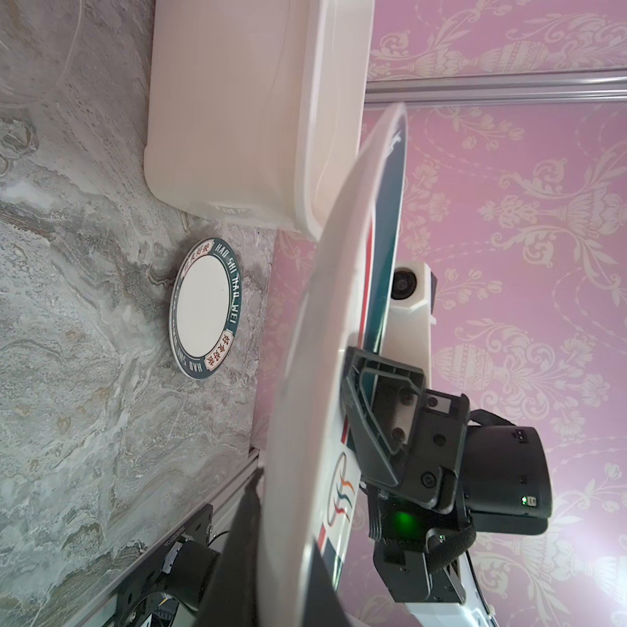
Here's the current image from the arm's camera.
> If I poke the white dark-rimmed plate located at <204, 321> on its right side, will it slide toward the centre of the photo?
no
> If you faced the camera, which of your ears, left or right, would be nearer to the white dark-rimmed plate located at <204, 321>?
right
